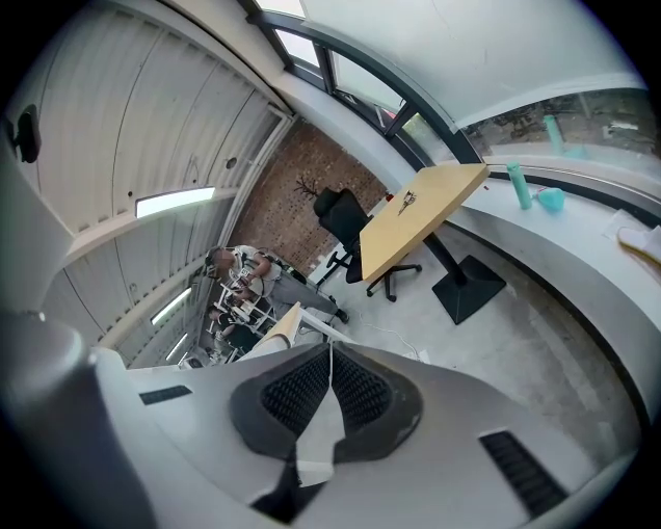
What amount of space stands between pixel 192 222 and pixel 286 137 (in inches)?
95.23

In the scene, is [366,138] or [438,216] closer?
[438,216]

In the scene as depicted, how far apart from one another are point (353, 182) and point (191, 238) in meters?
3.447

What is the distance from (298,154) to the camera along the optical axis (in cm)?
262.3

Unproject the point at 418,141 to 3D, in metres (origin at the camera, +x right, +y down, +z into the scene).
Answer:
(1.012, -1.423, 1.418)

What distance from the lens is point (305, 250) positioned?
3531 mm

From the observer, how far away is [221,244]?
3325 millimetres

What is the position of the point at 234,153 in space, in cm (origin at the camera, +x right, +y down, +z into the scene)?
(-166.3, -192.6, 216.0)

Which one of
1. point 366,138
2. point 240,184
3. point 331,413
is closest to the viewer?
point 331,413

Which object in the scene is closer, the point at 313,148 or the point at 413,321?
the point at 413,321

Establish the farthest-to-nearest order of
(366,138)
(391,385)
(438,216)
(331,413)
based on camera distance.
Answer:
1. (366,138)
2. (331,413)
3. (438,216)
4. (391,385)

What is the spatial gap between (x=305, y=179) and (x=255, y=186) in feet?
3.613

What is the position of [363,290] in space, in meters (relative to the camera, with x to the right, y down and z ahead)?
(0.429, 0.342, 2.030)

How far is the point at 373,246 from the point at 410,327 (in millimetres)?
781

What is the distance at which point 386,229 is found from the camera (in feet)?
2.467

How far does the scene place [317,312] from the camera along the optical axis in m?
2.845

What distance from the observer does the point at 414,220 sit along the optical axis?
56.5 cm

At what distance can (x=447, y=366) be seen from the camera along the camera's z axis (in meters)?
0.687

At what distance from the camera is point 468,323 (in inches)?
29.05

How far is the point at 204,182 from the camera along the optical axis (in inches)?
79.04

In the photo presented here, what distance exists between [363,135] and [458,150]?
1.164m

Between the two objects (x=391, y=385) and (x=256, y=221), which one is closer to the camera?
(x=391, y=385)

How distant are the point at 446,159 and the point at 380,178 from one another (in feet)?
3.832
